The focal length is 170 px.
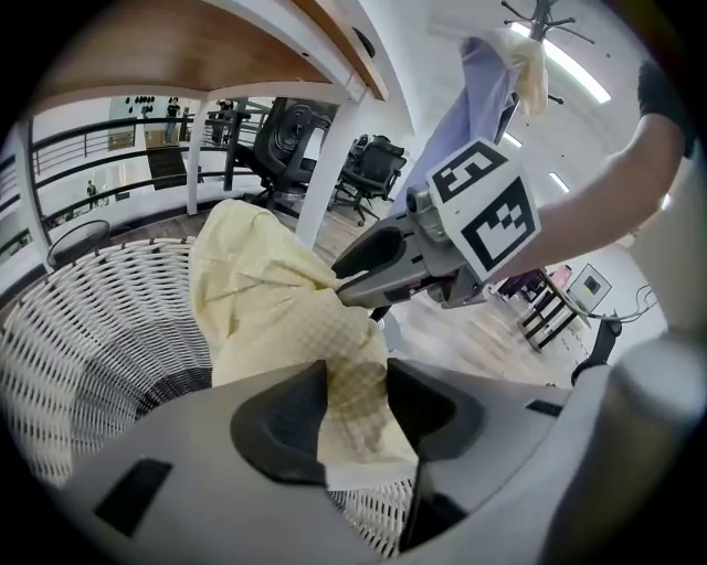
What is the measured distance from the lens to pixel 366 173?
194.1 centimetres

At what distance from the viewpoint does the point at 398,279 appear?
0.13m

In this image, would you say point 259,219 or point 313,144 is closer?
point 259,219

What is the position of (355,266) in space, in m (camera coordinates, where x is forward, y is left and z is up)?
(0.201, -0.002, 0.020)

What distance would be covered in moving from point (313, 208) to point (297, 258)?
37.2cm

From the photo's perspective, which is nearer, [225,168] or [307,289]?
[307,289]

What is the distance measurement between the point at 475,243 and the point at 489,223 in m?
0.01

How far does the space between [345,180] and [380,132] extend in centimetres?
390.1

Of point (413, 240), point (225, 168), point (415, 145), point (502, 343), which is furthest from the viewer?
point (415, 145)

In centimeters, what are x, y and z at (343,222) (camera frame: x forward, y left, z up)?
(161.6, 10.8, 60.7)

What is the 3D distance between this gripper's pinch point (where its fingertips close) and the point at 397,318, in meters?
0.77

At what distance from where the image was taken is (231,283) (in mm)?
130

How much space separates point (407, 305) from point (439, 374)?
0.93 m

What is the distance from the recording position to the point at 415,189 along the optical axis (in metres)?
0.12

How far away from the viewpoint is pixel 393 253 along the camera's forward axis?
0.19 m

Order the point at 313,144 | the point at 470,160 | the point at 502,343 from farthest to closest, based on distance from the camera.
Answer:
the point at 502,343 → the point at 313,144 → the point at 470,160

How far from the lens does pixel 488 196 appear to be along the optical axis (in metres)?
0.07

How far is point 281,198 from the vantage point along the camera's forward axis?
99.2 centimetres

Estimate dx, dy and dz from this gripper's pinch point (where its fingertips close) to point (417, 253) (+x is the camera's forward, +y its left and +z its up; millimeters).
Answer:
(20, -43, 77)

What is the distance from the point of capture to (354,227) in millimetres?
1615

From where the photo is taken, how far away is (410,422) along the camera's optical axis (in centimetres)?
6.8

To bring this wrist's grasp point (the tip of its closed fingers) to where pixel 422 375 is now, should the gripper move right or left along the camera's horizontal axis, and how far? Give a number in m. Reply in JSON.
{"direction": "right", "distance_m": 0.025}

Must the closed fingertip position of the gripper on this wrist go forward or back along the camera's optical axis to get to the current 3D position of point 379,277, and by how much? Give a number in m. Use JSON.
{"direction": "forward", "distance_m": 0.031}

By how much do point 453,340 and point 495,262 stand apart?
1.03 metres

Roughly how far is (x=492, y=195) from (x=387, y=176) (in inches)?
89.34

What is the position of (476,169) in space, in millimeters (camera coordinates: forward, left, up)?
(77, -76, 70)
